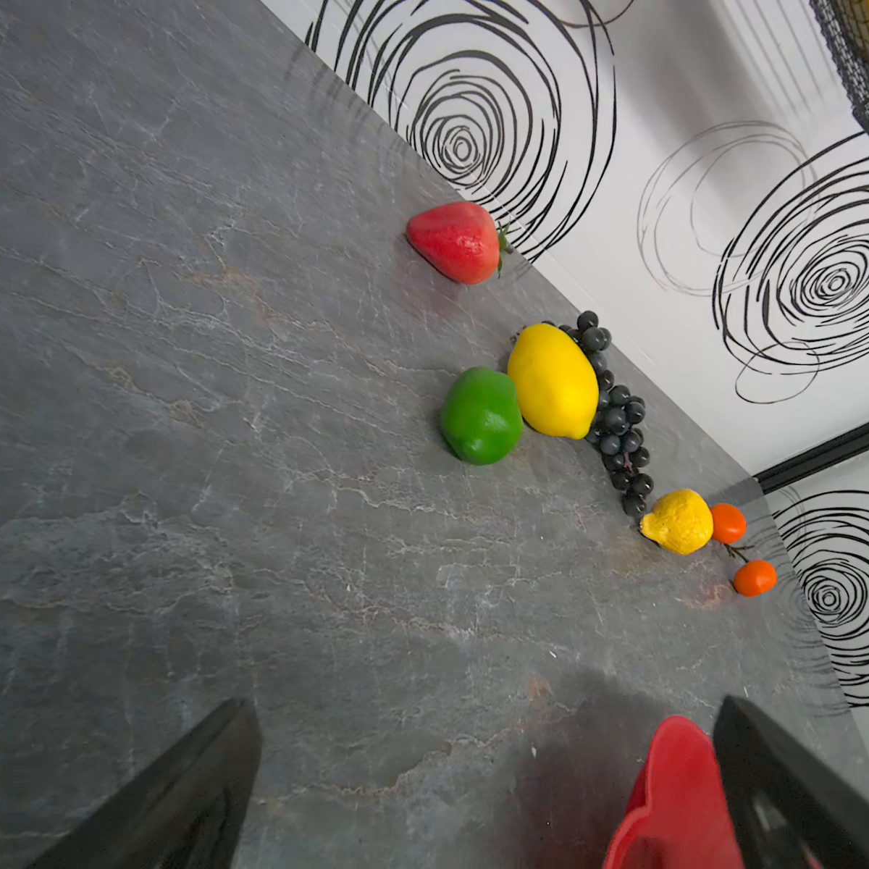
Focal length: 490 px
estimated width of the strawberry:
5.9 cm
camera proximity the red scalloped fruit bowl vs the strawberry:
the red scalloped fruit bowl
